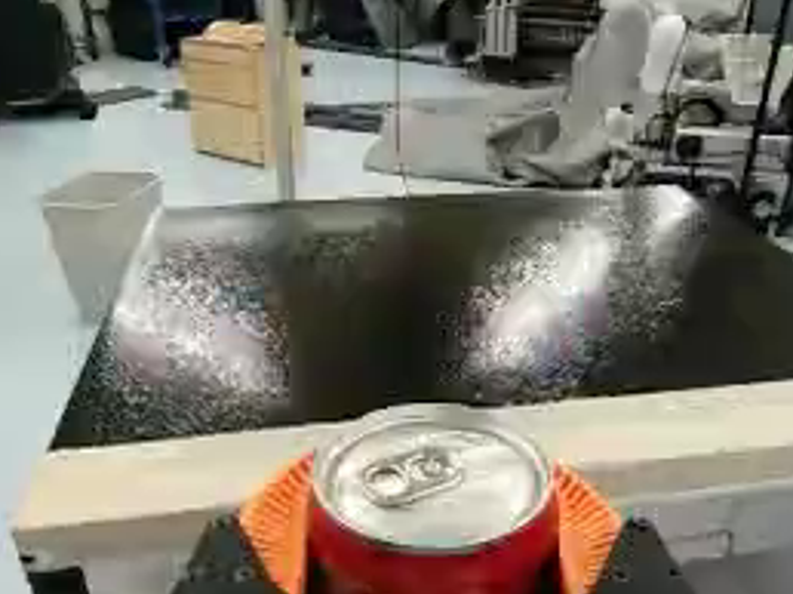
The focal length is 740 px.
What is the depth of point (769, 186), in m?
2.263
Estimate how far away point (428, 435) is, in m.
0.178
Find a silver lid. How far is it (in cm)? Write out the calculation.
Position in the image: (428, 475)
Edge pixels: (315, 478), (548, 478)
Size in pixels = 548 - 315 = 233 px
True size ≈ 5.2 cm
Depth = focal length × true size / size in pixels = 740 × 5.2 / 233 = 16.5 cm
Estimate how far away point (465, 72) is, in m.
6.309
